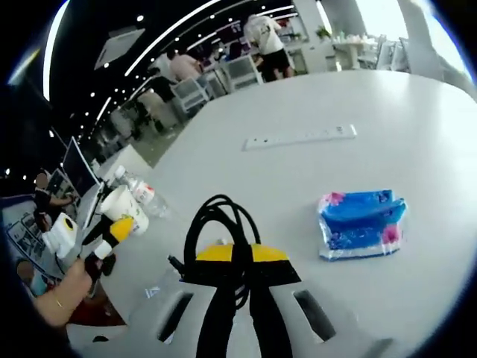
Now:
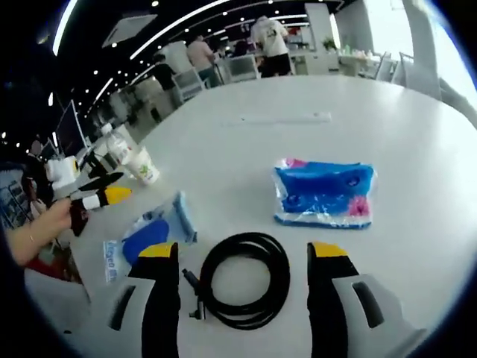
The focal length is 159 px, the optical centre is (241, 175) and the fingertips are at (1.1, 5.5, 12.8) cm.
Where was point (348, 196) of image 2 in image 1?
[382, 226]
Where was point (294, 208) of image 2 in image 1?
[338, 246]
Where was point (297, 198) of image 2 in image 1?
[339, 235]
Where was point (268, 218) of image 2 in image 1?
[313, 256]
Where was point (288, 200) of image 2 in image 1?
[332, 239]
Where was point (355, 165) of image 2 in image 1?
[387, 198]
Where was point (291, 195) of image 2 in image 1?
[334, 233]
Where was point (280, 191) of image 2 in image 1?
[326, 234]
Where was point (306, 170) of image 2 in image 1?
[346, 206]
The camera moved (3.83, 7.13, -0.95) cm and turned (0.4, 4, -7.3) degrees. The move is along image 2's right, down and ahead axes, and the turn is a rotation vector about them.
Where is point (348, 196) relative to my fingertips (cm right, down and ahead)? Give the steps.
Match in image 1: (382, 226)
Lens distortion: too large to triangulate
Estimated depth ≈ 17.2 cm
Right of the camera ≈ 14.0 cm
Down from the camera ≈ 2.7 cm
Offset = (right, down, depth) - fingertips = (14.0, 2.7, 17.2) - (1.1, 5.5, 12.8) = (12.9, -2.8, 4.4) cm
Between the fingers? no
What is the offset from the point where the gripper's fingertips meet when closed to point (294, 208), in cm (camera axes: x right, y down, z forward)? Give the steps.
Match in image 1: (338, 246)
Lens distortion: too large to triangulate
Estimated depth ≈ 18.9 cm
Right of the camera ≈ 6.6 cm
Down from the camera ≈ 4.1 cm
Offset = (right, down, depth) - fingertips = (6.6, 4.1, 18.9) - (1.1, 5.5, 12.8) = (5.5, -1.4, 6.1) cm
Between the fingers? no
